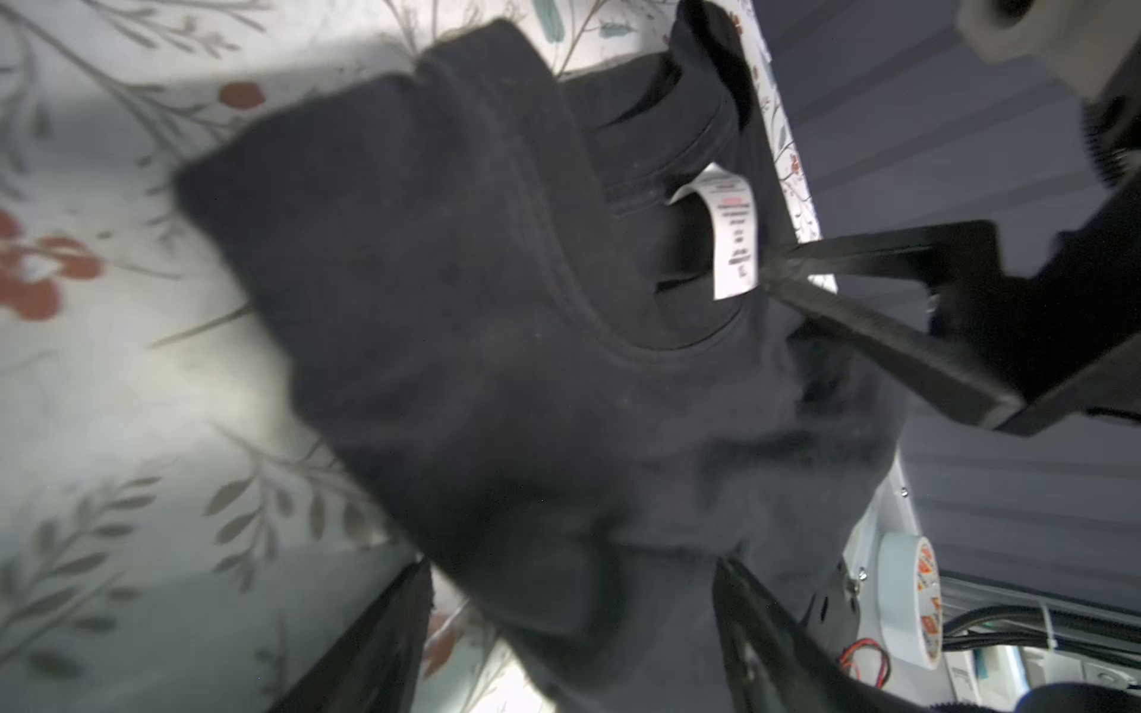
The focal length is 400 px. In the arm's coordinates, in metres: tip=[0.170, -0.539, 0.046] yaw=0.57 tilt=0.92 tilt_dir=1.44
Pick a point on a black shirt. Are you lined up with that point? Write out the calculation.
Black shirt: pixel (592, 429)
Going straight down, the gripper lands at: (506, 562)
Gap right in the picture ≈ 0.015 m
Gap up in the picture ≈ 0.034 m
Picture right, in the arm's axes = (cos(yaw), sin(yaw)) = (cos(0.57), sin(0.57)) = (0.842, 0.540)
Picture up, in the arm's axes = (-sin(yaw), cos(yaw)) = (-0.540, 0.842)
Move = gap right × picture right + gap up × picture up = 0.015 × (0.842, 0.540) + 0.034 × (-0.540, 0.842) = (-0.006, 0.037) m
Goal = tip + move = (0.170, -0.539) + (-0.006, 0.037) = (0.164, -0.502) m
Length of the move = √((-0.006)² + 0.037²) = 0.037 m
Lined up (within 0.02 m)? 0.037 ≥ 0.02, so no
